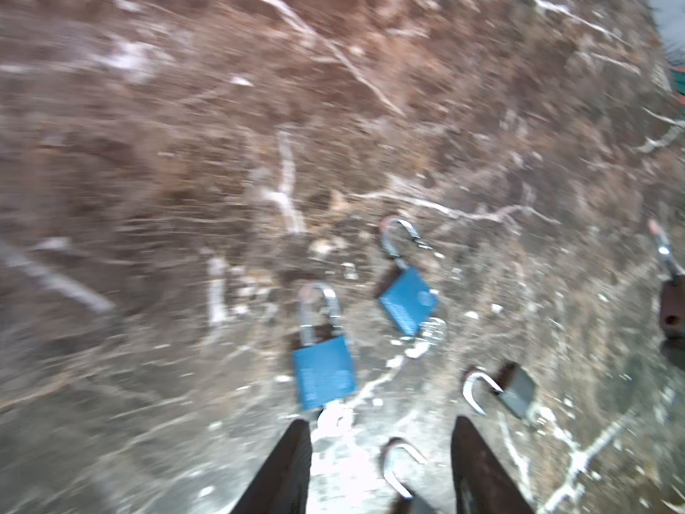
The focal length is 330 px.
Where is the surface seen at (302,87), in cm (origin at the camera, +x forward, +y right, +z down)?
(25.3, -2.9, -12.0)

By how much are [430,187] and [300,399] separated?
0.183 metres

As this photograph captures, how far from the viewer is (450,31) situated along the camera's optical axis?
12.33 inches

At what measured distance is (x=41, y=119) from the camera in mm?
199

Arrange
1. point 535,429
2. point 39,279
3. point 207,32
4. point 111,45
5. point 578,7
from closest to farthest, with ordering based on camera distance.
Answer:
point 39,279, point 111,45, point 207,32, point 535,429, point 578,7

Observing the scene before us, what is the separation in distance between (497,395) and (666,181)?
39.9cm

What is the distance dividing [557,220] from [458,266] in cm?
14.0

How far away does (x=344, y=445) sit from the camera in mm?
225

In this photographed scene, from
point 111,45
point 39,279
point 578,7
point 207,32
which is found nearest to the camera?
point 39,279

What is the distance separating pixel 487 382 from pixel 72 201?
30.3cm

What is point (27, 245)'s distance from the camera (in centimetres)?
19.0

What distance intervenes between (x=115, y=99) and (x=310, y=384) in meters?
0.198

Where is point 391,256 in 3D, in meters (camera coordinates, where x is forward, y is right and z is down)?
(0.255, 0.039, -0.001)

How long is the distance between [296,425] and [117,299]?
0.508 ft

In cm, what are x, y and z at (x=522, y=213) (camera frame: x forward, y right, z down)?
(30.9, 17.6, -4.0)

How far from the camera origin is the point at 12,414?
0.179 meters

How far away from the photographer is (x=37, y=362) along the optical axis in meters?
0.185

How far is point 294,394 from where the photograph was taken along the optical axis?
22.0 centimetres

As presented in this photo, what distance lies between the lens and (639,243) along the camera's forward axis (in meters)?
0.367

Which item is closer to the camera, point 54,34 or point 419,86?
point 54,34

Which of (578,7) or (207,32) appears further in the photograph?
(578,7)

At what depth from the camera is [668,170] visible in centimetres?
41.2

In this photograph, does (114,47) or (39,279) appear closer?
(39,279)
